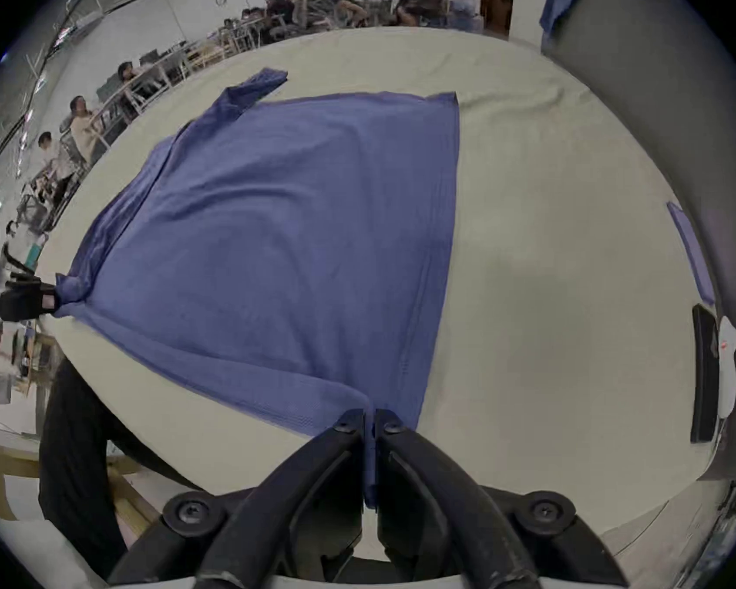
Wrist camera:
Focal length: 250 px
Which object has the greater depth, the point at (300, 147) or the point at (199, 126)?
The point at (199, 126).

The point at (393, 207) — depth? Report lengths in inches. Round it.
8 inches.

How far would I have to move to get from the point at (393, 207) to the point at (389, 286) in a straight line? Report lengths in inches. Round it.
3 inches.

Camera-to-point at (537, 428) range? Report lengths in inches. Round it.
5 inches.

For this image, determine the depth of the point at (553, 175). Report lengths in inches. Round it.
8 inches.

Work out how far the point at (389, 286) is from the camera's viewpoint. Report lengths in inches. Round it.
7 inches.

I'd like the distance from the camera to the point at (412, 265). Report lengths in inches. Round it.
7 inches.

